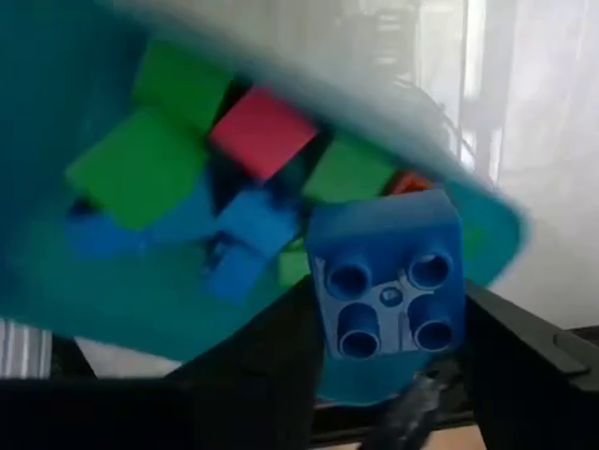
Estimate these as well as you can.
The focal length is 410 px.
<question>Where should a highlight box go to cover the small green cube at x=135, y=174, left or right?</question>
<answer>left</answer>
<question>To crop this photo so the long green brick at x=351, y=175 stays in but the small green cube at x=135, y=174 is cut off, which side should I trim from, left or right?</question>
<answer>left</answer>
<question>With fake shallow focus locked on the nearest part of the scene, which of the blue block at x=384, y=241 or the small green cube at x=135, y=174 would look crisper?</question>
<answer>the blue block</answer>
